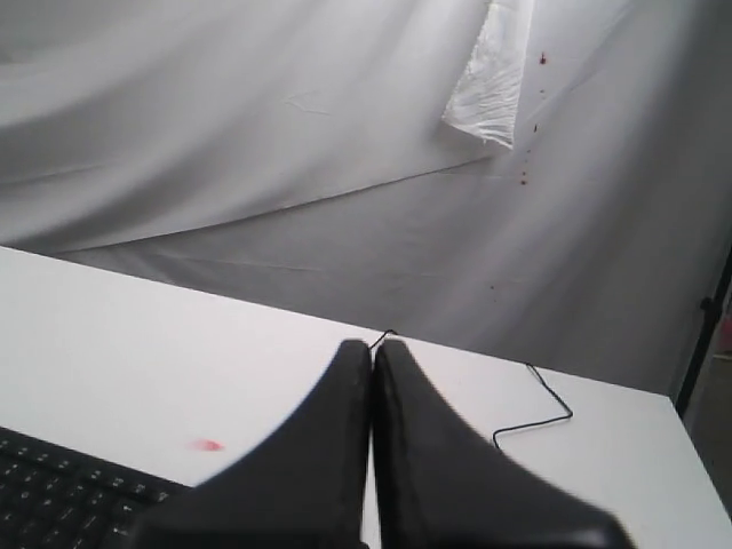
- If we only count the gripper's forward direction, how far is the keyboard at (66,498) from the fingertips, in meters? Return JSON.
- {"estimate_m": 0.220}
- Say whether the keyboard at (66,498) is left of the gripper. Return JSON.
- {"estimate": true}
